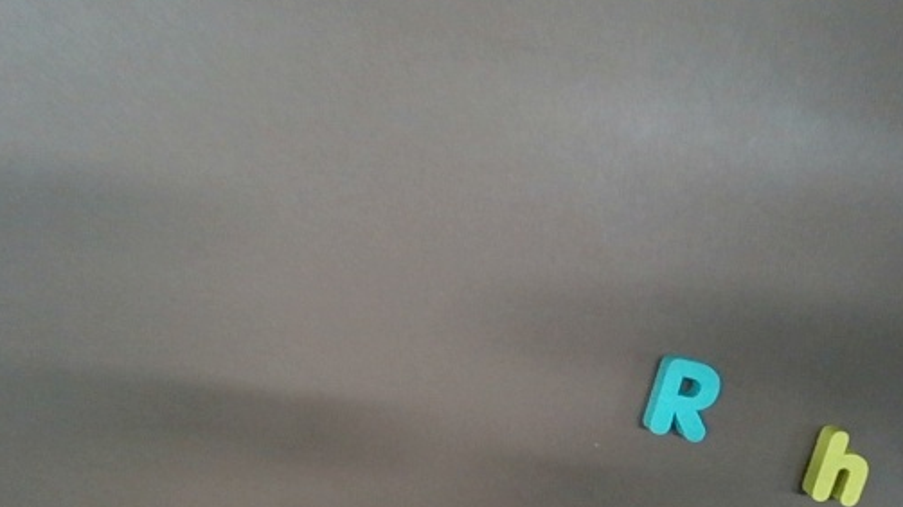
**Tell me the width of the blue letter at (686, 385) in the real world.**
2.5 cm or so.

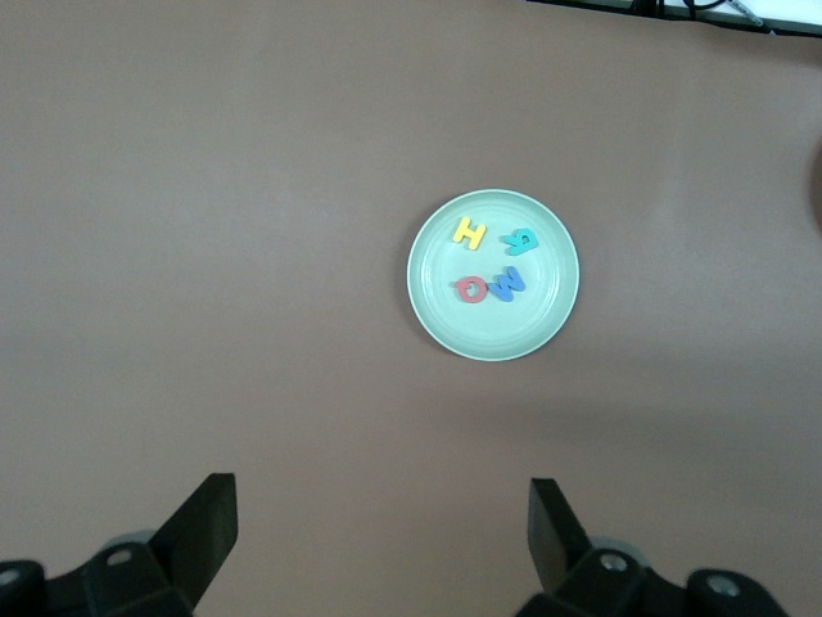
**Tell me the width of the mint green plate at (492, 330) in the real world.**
19.9 cm or so.

